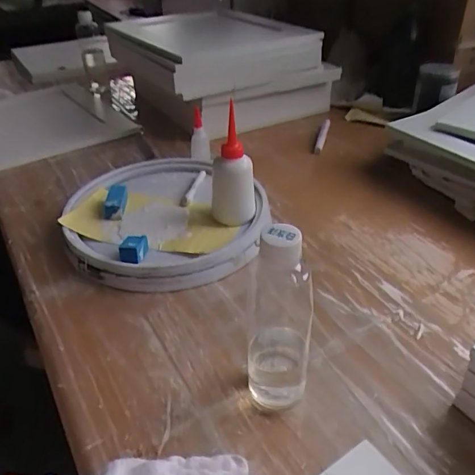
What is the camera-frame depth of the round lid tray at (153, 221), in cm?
67.3
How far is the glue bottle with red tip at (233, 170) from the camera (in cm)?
62.1
